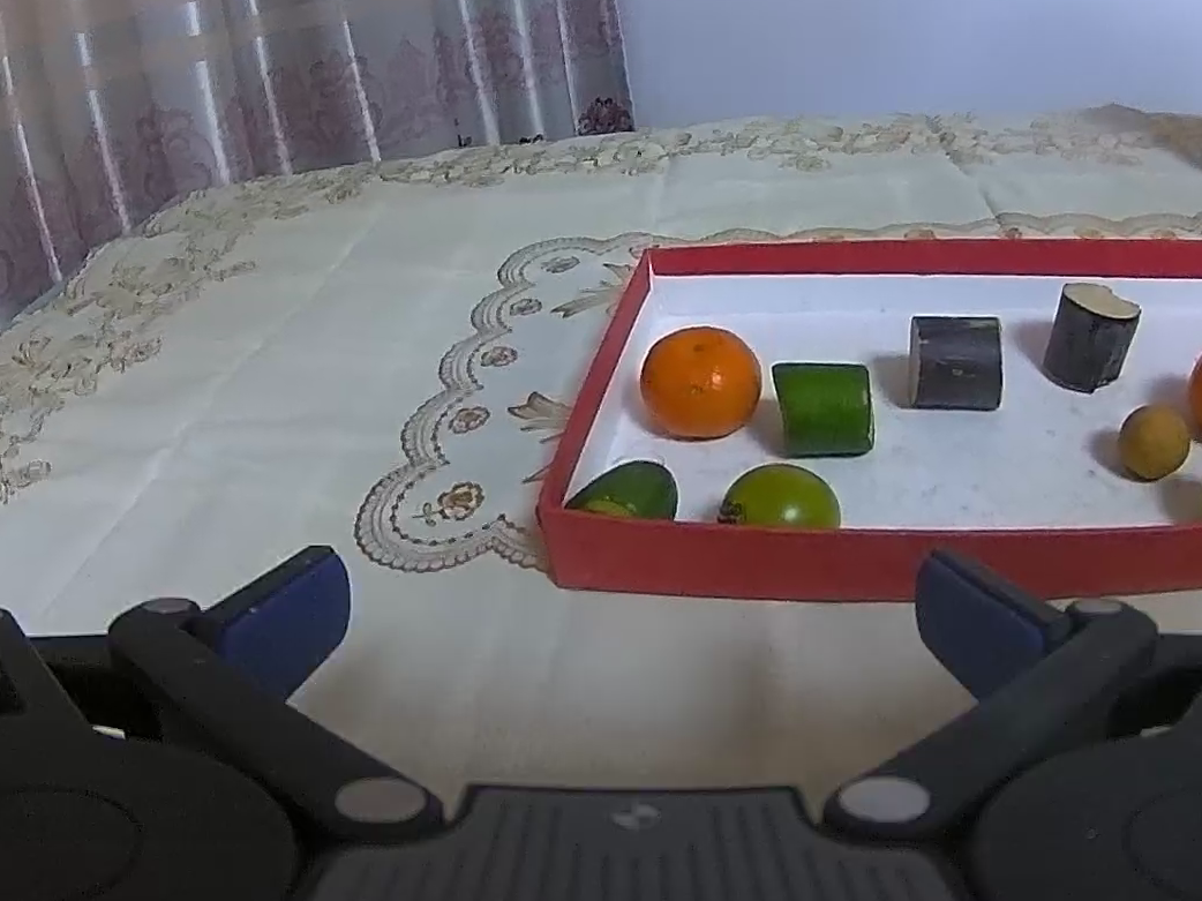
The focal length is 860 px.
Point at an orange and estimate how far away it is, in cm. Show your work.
Location: (699, 381)
Edge pixels: (640, 383), (760, 383)
Size in pixels = 760 - 640 = 120 px
True size ≈ 4.4 cm
Distance from the camera = focal length × true size / size in pixels = 860 × 4.4 / 120 = 31.5 cm
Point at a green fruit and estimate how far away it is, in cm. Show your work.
Location: (788, 496)
Edge pixels: (727, 492), (835, 498)
Size in pixels = √((835 - 727)² + (498 - 492)²) = 108 px
True size ≈ 3.2 cm
Distance from the camera = focal length × true size / size in pixels = 860 × 3.2 / 108 = 25.5 cm
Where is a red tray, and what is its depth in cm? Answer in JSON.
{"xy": [1033, 459], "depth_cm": 28.7}
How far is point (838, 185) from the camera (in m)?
0.551
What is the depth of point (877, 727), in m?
0.203
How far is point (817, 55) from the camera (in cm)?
122.0
